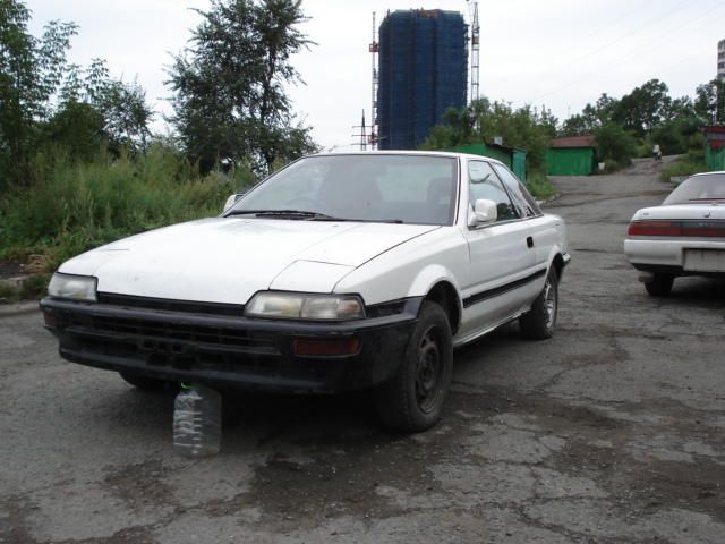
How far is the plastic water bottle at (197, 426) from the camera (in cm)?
360.5
